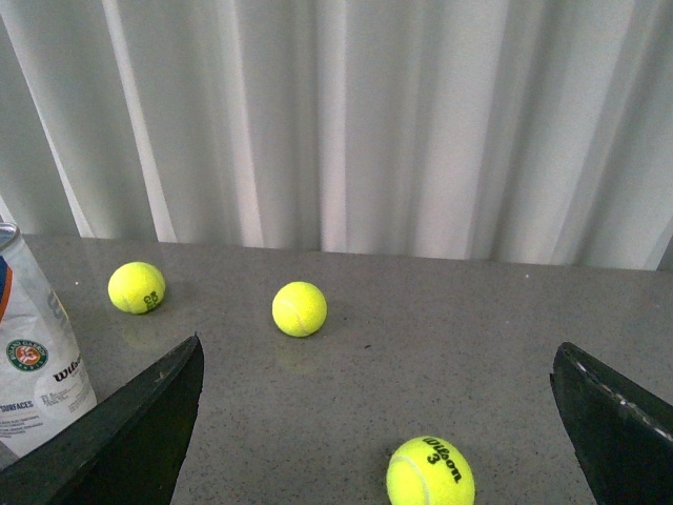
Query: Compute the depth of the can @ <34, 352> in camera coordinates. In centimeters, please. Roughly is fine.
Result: 30 centimeters
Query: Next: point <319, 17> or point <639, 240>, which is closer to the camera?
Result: point <319, 17>
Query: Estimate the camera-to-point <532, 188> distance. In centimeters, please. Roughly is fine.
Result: 66 centimeters
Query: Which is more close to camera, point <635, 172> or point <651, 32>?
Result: point <651, 32>
